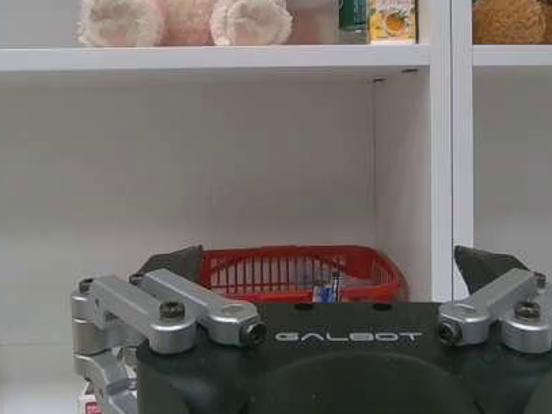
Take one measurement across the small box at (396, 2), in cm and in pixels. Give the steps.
Real size ≈ 4.3 cm
Edge pixels: (368, 2), (415, 2)
Apparent size = 415 − 368 = 47 px
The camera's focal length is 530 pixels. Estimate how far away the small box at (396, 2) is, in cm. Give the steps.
Depth = focal length × real size / apparent size = 530 × 4.3 / 47 = 48.5 cm
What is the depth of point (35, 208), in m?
0.669
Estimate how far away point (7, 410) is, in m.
0.524
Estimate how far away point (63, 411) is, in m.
0.518
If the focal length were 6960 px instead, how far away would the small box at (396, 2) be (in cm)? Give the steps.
Depth = focal length × real size / apparent size = 6960 × 4.3 / 47 = 636.8 cm
